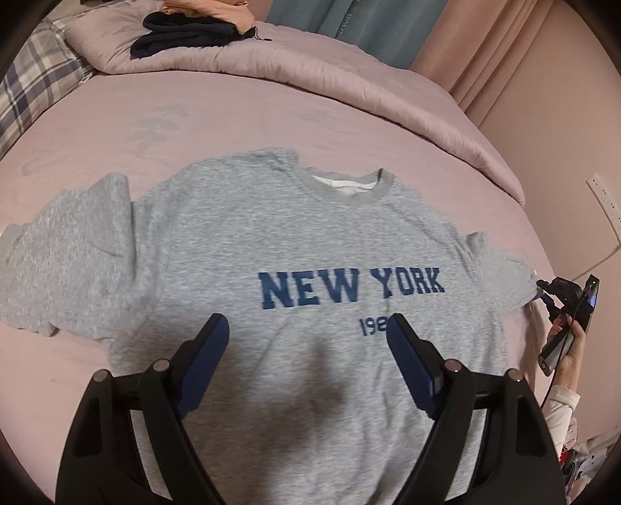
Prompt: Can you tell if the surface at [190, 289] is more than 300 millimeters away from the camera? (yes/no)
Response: no

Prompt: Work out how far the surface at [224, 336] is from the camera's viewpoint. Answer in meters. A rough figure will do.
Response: ~0.10 meters

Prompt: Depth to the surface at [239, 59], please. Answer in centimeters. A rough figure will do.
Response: ~38 centimeters

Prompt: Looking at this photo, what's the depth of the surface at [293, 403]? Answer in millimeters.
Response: ~139 millimeters

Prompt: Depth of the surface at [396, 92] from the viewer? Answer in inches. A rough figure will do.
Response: ~21 inches

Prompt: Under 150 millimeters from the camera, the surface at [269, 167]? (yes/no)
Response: no

